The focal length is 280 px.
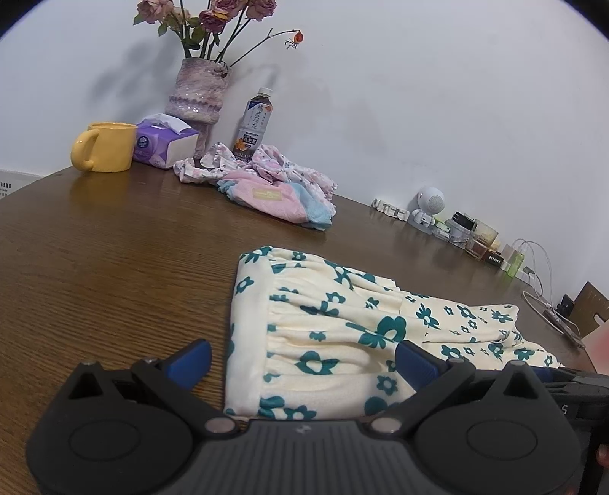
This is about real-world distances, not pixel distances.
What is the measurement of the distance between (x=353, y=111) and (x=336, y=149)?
0.378ft

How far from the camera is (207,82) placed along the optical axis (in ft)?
1.575

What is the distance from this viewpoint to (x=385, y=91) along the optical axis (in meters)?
0.621

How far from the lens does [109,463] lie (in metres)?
0.036

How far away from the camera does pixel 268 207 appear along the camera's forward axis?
0.391 meters

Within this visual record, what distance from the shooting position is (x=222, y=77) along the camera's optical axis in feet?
1.617

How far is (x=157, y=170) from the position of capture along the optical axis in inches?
17.05

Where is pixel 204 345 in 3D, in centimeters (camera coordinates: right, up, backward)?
(-4.8, -3.3, -12.8)

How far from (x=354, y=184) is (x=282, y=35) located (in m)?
0.462

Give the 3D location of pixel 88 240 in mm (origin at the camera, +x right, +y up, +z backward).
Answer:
(-196, 32, -202)

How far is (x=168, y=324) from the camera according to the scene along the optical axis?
0.164 metres

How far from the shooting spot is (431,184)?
76.4 cm

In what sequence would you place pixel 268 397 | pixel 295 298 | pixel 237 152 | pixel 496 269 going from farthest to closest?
1. pixel 496 269
2. pixel 237 152
3. pixel 295 298
4. pixel 268 397

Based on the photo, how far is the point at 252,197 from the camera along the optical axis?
1.290ft

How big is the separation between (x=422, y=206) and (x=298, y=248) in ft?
1.850

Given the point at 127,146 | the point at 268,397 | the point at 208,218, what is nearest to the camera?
the point at 268,397

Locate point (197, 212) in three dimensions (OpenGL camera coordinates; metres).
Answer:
(-0.133, 0.078, -0.329)

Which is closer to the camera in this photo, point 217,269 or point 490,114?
point 217,269

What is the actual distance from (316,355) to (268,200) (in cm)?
29.8

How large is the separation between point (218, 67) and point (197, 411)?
650mm

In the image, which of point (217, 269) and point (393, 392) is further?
point (217, 269)

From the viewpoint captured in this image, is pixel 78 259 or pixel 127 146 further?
pixel 127 146

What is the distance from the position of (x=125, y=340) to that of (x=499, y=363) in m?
0.337
